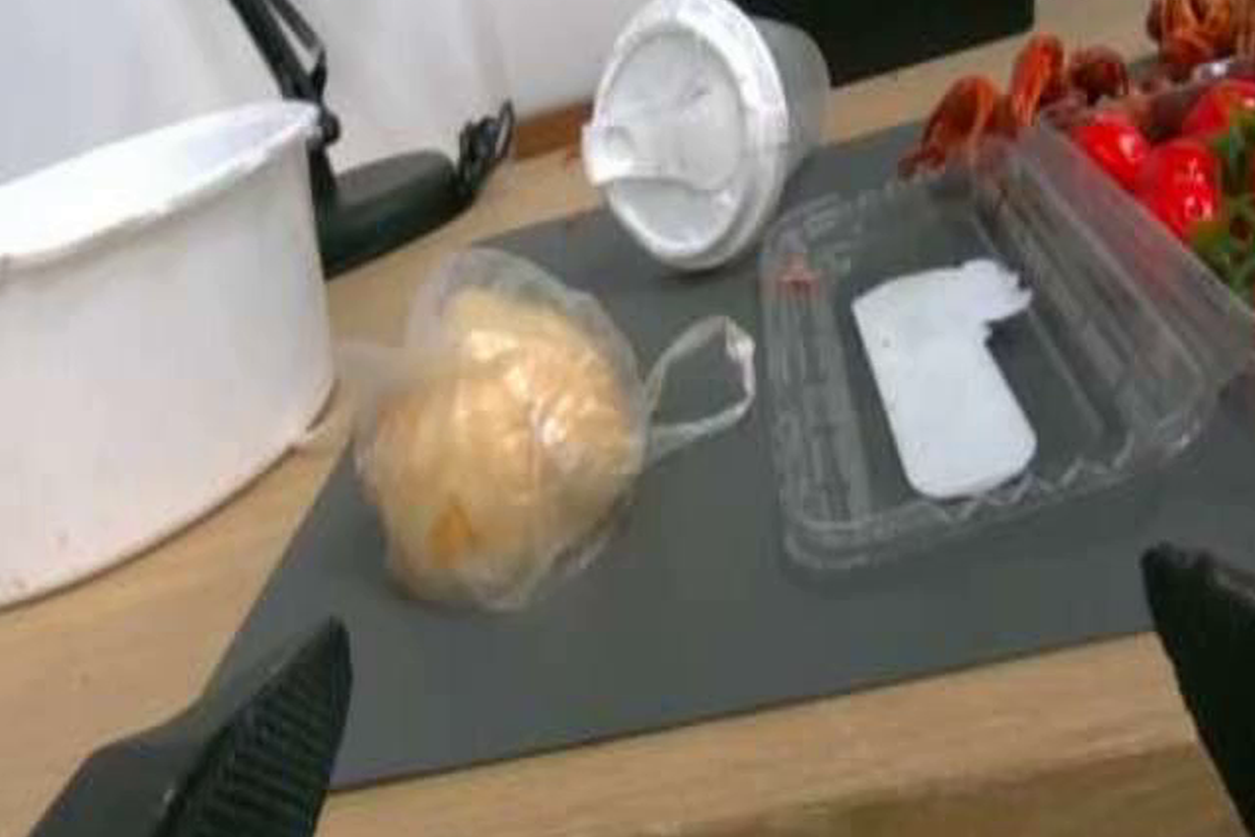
- What width must the gripper clear to close on the lid at (691, 133), in m?
- 0.088 meters
